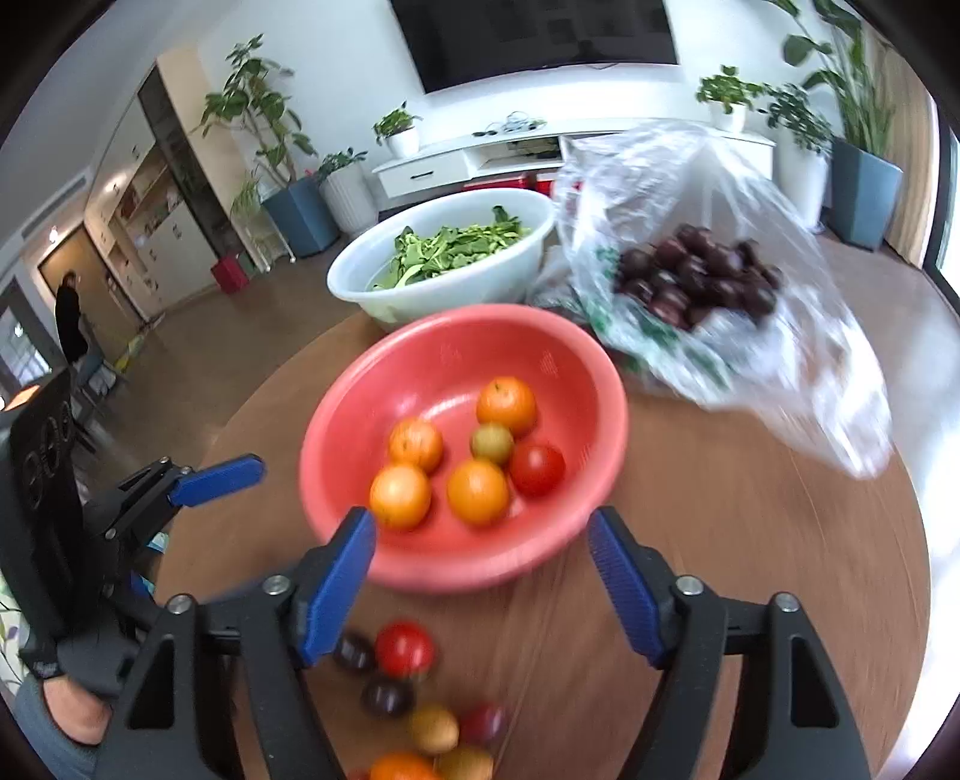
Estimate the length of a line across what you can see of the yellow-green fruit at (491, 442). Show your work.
True size: about 2.6 cm
Endpoints: (472, 435), (512, 450)
Apparent size = sqrt((512 - 472)^2 + (450 - 435)^2) = 43 px
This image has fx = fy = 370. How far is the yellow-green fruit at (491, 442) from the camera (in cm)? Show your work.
Depth = focal length * true size / apparent size = 370 * 2.6 / 43 = 22.4 cm
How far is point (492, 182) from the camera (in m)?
1.681
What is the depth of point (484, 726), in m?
0.129
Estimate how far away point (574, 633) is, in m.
0.162
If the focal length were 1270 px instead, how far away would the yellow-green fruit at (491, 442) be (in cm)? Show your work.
Depth = focal length * true size / apparent size = 1270 * 2.6 / 43 = 76.8 cm
